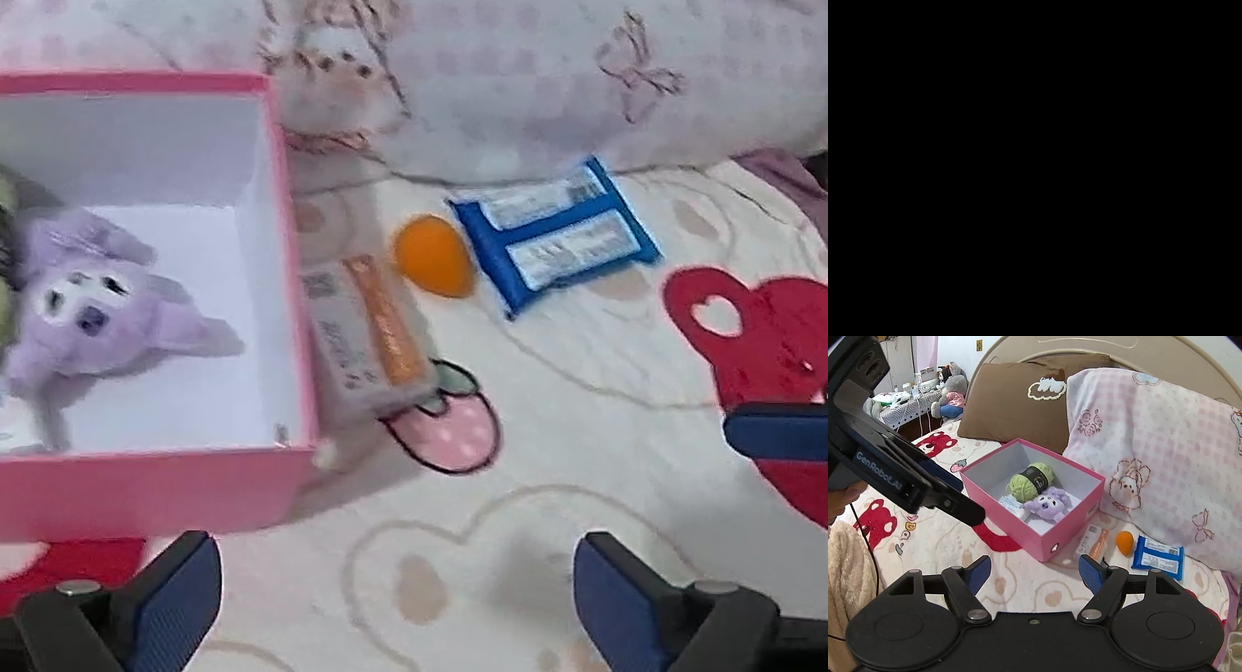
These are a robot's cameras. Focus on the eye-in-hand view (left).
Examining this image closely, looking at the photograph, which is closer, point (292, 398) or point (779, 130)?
point (292, 398)

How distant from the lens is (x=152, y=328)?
402mm

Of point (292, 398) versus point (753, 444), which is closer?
point (753, 444)

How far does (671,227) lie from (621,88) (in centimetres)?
11.1

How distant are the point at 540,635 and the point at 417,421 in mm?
135

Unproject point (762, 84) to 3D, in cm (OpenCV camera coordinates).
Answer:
(26.2, -18.9, 55.5)

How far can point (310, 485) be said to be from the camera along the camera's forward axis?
41.5 centimetres

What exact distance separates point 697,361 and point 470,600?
22.9cm

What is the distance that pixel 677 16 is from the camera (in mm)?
512

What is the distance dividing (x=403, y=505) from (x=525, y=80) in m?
0.276

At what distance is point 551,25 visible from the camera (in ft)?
1.609

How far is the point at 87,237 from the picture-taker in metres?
0.410

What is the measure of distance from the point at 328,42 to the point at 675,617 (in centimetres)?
41.3

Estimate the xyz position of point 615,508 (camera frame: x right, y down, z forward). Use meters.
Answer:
(0.115, 0.097, 0.448)

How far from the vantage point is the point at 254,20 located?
0.431 metres

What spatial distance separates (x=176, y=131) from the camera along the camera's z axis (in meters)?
0.422

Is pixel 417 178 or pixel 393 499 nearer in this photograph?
pixel 393 499

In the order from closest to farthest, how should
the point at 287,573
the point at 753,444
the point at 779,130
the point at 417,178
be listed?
the point at 753,444, the point at 287,573, the point at 417,178, the point at 779,130

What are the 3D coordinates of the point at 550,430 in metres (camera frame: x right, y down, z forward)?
(0.079, 0.054, 0.466)

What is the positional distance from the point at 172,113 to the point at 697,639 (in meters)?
0.390

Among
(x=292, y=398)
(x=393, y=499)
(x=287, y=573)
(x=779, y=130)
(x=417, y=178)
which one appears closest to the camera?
(x=292, y=398)

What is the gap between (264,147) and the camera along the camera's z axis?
41.1cm

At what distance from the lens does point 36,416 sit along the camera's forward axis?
1.224ft
